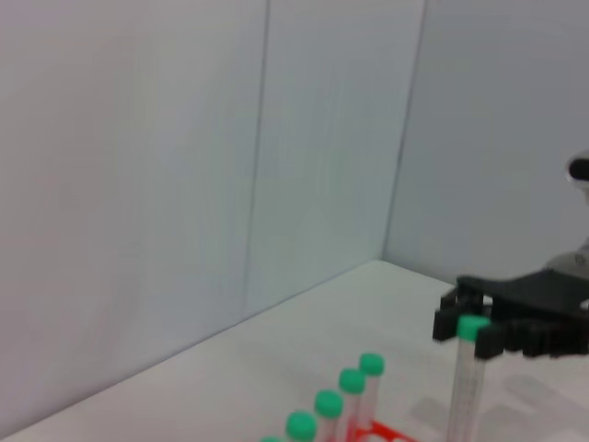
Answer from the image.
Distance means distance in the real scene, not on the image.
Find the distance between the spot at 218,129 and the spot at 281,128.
approx. 10 cm

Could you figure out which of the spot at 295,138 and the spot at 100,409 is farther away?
the spot at 295,138

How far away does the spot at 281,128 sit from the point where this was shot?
approx. 68 cm

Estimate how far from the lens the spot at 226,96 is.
approx. 59 cm

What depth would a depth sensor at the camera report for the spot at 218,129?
approx. 60 cm

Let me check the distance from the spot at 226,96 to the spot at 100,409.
approx. 34 cm

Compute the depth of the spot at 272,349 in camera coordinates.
approx. 68 cm

